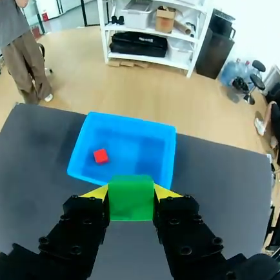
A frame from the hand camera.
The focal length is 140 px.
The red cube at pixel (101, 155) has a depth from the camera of 0.327 meters.
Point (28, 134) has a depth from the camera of 0.370 meters.
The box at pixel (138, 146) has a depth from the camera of 0.374 meters.
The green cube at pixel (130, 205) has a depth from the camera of 0.097 meters.
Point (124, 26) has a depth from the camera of 1.078 meters.
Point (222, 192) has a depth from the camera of 0.332 meters.
